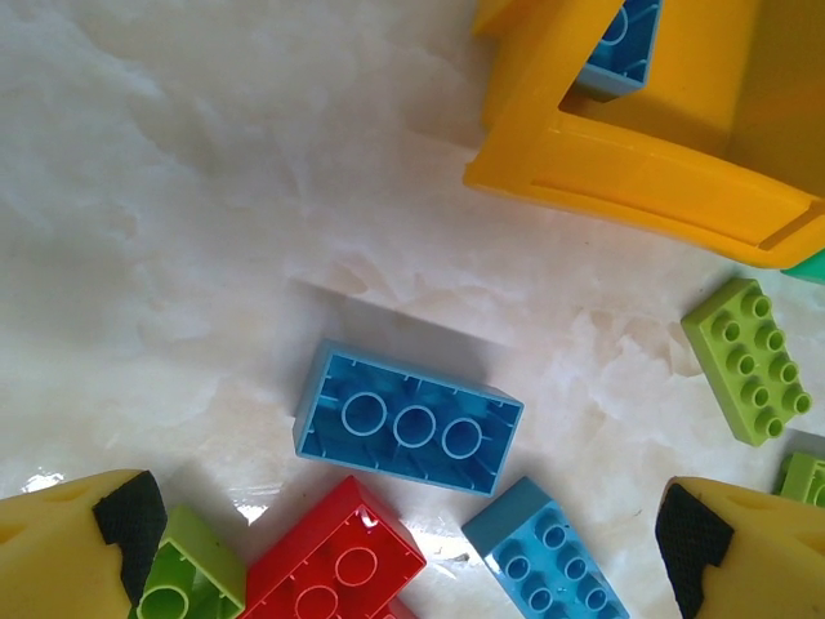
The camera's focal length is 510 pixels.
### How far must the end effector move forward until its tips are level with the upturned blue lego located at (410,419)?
5.7 cm

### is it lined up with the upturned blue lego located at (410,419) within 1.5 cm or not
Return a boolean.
false

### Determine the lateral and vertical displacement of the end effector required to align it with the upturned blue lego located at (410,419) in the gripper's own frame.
right 0.1 cm, down 2.6 cm

